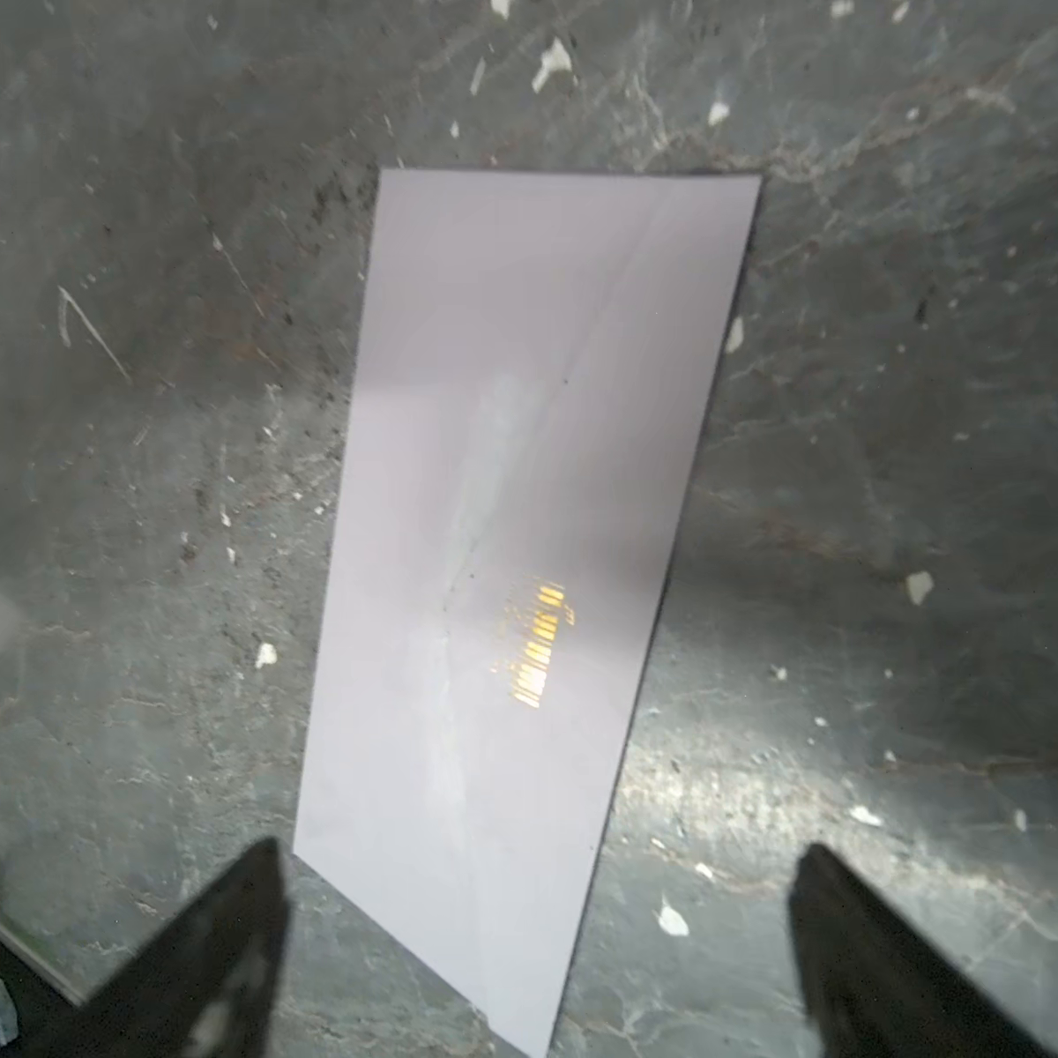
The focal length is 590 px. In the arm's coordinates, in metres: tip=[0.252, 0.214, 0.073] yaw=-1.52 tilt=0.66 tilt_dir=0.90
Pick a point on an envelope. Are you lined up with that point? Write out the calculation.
Envelope: pixel (547, 306)
Where the gripper would land if lowered vertically: (658, 735)
Gap right in the image ≈ -0.029 m
Gap up in the image ≈ 0.102 m
Image right, in the arm's axes = (cos(yaw), sin(yaw)) = (cos(-1.52), sin(-1.52)) = (0.051, -0.999)
Image up, in the arm's axes = (-sin(yaw), cos(yaw)) = (0.999, 0.051)
Move = gap right · image right + gap up · image up = -0.029 · (0.051, -0.999) + 0.102 · (0.999, 0.051) = (0.100, 0.034) m
Target = tip + move = (0.252, 0.214) + (0.100, 0.034) = (0.352, 0.248) m
Length of the move = √(0.100² + 0.034²) = 0.106 m
Lined up (within 0.02 m)? 0.106 ≥ 0.02, so no
